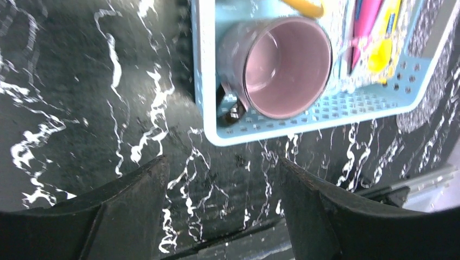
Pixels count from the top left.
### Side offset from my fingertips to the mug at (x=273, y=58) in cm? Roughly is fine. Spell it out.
Right by five centimetres

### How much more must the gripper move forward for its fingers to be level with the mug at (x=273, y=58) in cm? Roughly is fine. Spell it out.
Fourteen centimetres

